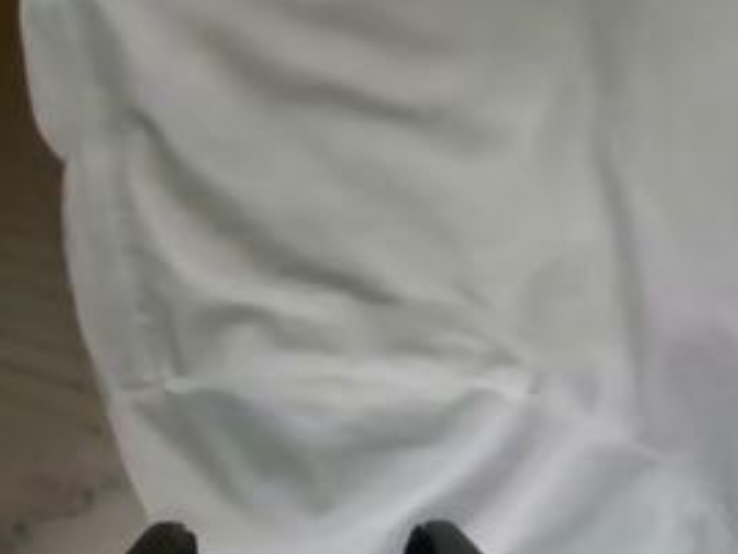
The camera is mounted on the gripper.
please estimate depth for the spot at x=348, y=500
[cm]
approximately 25.2 centimeters
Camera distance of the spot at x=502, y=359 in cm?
approximately 25.5 centimeters
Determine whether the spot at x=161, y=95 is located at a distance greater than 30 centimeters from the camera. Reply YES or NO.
NO
